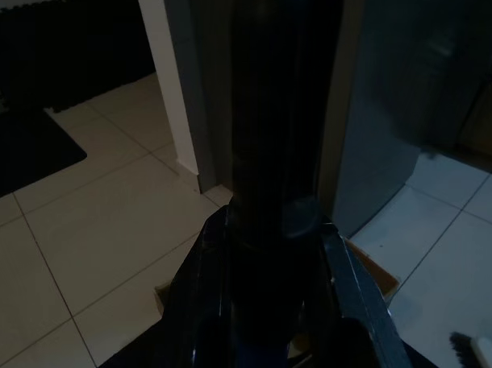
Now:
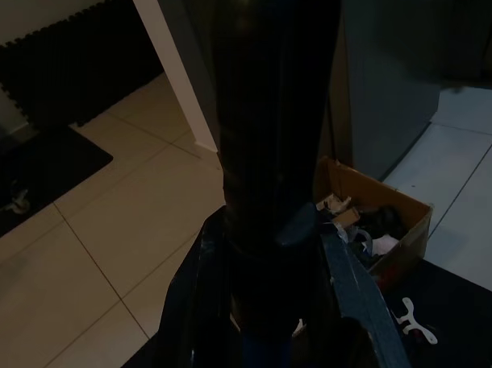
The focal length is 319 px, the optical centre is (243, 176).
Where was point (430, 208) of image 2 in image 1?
[397, 282]
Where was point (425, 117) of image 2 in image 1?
[401, 180]
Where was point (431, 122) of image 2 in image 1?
[405, 184]
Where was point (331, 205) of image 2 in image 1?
hidden
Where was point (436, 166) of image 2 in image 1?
[404, 229]
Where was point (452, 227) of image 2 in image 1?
[410, 295]
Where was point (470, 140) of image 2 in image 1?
[437, 209]
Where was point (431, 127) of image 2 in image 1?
[405, 189]
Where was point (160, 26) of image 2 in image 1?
[164, 44]
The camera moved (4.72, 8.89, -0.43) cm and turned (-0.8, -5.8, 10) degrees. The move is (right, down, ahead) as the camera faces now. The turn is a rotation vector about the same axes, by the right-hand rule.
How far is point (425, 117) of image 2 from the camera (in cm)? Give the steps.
In image 1: (401, 180)
Lens distortion: small
With the camera's turn undone = (401, 180) rotated by (0.8, 5.8, -10) degrees = (441, 144)
Disparity in y = 144 - 117 = 27 px
Pixels from centre = 144 - 176 = -32 px
Depth = (focal length * move down - pixels from centre * move ahead) / disparity = (319 * 8.89 - (-32) * (-0.43)) / 27 = (2835.91 - 13.76) / 27 = 2822.15 / 27 = 104.5 cm
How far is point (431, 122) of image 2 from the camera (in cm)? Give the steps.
In image 1: (405, 184)
Lens distortion: small
With the camera's turn undone = (405, 184) rotated by (0.8, 5.8, -10) degrees = (446, 147)
Disparity in y = 147 - 122 = 25 px
Pixels from centre = 147 - 176 = -29 px
Depth = (focal length * move down - pixels from centre * move ahead) / disparity = (319 * 8.89 - (-29) * (-0.43)) / 25 = (2835.91 - 12.47) / 25 = 2823.44 / 25 = 112.9 cm
